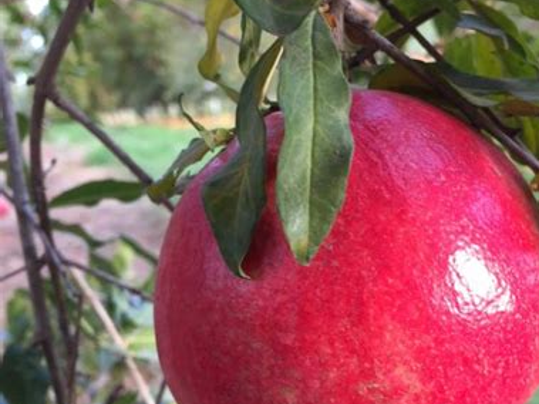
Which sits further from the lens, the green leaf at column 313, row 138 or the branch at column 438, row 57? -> The branch
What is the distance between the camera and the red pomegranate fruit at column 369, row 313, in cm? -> Approx. 27.2 centimeters
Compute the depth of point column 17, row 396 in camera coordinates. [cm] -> Approx. 45.2 centimeters
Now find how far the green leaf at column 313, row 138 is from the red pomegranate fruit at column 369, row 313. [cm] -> Approx. 4.1 centimeters
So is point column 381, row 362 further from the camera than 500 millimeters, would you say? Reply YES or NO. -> NO
